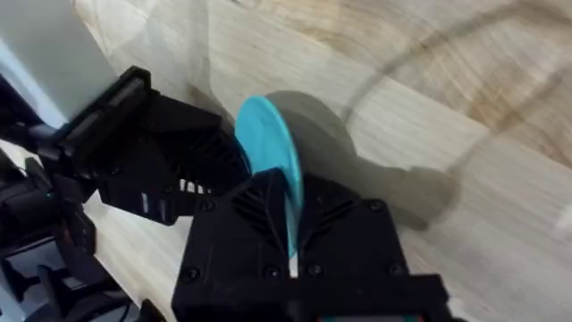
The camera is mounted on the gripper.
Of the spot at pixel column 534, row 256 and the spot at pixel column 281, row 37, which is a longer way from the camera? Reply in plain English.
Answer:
Out of the spot at pixel column 534, row 256 and the spot at pixel column 281, row 37, the one further from the camera is the spot at pixel column 281, row 37.
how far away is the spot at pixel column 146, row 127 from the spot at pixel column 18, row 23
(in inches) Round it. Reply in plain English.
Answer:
From the spot at pixel column 18, row 23 to the spot at pixel column 146, row 127 it is 3 inches.
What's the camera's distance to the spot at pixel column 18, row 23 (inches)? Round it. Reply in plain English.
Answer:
Seen from the camera, the spot at pixel column 18, row 23 lies at a depth of 7 inches.
